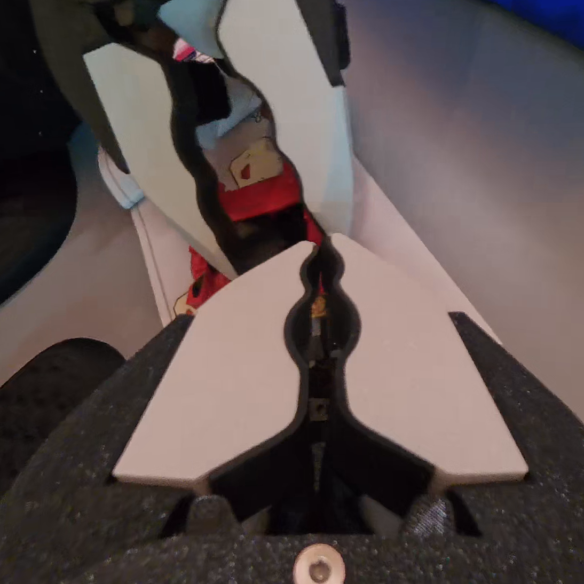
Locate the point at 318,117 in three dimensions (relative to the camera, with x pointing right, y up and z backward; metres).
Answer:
(0.009, 0.057, -0.137)

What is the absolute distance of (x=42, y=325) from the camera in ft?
0.92

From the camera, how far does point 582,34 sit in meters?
0.16

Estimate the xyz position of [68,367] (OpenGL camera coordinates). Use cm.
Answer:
(-11.0, -3.7, -22.8)

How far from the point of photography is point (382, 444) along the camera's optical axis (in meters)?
0.07

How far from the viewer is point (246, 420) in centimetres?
7.3

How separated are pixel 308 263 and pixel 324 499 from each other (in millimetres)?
91

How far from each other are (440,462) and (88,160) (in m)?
0.34

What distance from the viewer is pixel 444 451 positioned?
6.6 centimetres

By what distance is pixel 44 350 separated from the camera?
0.25m

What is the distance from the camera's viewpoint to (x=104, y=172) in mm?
270

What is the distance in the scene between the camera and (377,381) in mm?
79

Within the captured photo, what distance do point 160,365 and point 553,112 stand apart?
17.9 cm

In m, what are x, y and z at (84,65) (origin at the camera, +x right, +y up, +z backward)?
(-0.069, 0.077, -0.150)

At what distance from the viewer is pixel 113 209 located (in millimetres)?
290
